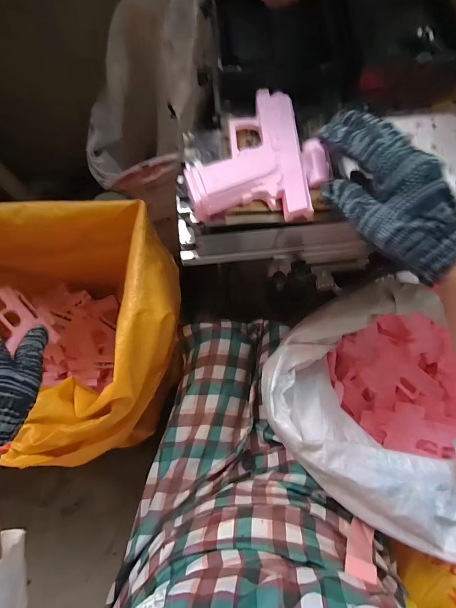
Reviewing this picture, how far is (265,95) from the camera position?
12.35 inches

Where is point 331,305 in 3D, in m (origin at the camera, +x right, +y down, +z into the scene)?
(0.150, 0.002, 0.442)

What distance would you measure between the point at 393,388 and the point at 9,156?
1265mm

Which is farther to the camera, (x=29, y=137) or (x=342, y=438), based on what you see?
(x=29, y=137)

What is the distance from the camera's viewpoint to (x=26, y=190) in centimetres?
109.3

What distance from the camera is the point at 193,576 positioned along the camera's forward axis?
0.917 ft

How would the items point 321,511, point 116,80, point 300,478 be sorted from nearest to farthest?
point 321,511 < point 300,478 < point 116,80

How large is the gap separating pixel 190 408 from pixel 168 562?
0.193 metres

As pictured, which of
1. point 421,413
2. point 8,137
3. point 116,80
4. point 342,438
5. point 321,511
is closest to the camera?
point 321,511

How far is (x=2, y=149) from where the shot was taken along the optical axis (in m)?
0.996

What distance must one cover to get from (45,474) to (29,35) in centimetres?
136.4

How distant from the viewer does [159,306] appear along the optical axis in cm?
44.1

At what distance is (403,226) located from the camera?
0.716 ft

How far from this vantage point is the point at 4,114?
980 mm

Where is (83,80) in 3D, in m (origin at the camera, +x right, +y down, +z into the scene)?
(-0.503, -0.778, 1.117)

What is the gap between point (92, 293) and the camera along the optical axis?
2.829 feet

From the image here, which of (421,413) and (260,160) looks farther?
(421,413)

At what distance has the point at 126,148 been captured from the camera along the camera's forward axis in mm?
749

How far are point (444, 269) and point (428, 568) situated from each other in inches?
19.61

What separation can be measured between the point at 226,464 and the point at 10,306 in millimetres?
517

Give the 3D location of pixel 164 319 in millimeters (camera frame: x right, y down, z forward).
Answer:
(-89, 23, 449)

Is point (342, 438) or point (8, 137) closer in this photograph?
point (342, 438)

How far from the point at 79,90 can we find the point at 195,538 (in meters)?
1.358
